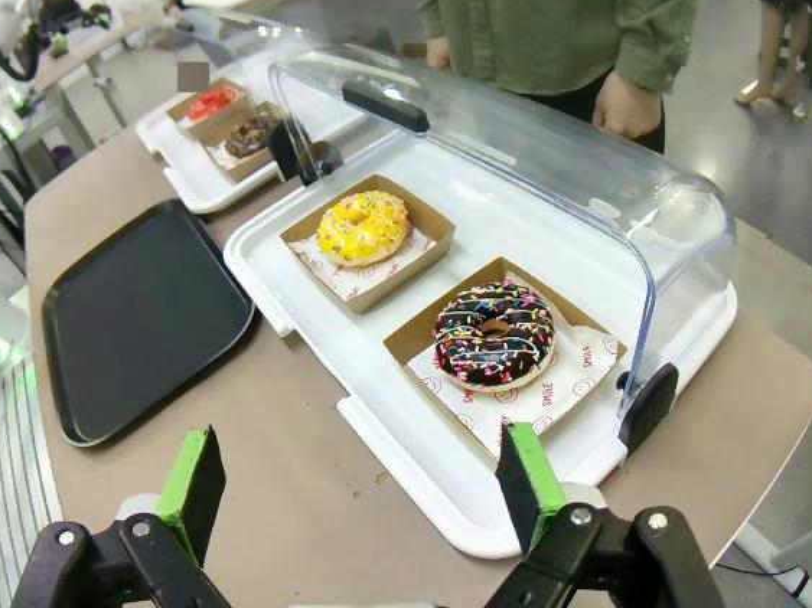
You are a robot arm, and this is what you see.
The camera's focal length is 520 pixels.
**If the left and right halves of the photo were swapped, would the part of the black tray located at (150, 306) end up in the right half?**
Yes.

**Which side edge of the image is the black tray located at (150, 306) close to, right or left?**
Left.

